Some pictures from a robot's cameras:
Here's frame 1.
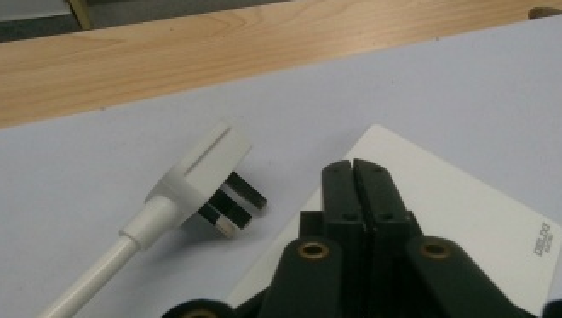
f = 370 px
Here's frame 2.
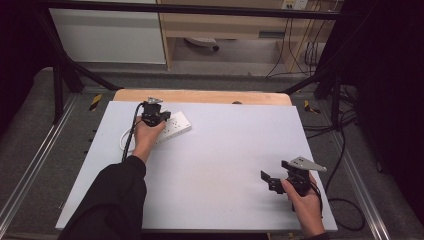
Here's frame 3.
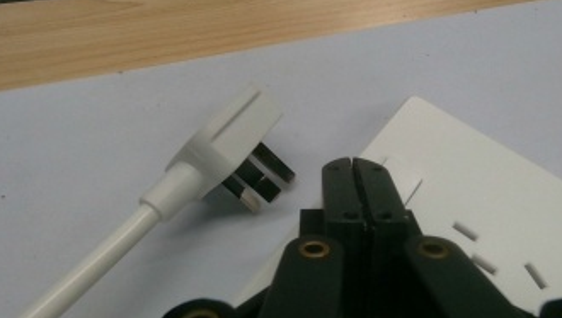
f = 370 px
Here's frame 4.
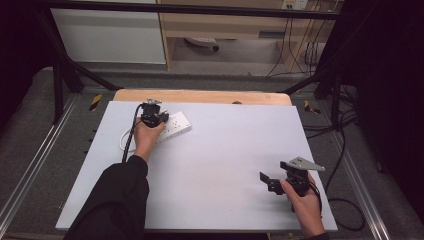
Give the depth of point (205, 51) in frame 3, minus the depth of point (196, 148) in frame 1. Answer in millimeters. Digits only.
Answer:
94
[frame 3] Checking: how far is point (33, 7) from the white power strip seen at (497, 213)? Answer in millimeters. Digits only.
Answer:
274
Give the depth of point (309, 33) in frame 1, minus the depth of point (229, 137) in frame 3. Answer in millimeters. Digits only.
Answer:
158
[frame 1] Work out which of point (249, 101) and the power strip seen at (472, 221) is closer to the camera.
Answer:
power strip seen at (472, 221)
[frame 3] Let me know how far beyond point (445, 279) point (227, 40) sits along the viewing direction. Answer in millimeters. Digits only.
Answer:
171
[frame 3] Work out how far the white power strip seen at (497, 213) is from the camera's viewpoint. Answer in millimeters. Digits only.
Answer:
113
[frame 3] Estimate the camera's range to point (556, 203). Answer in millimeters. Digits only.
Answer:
116
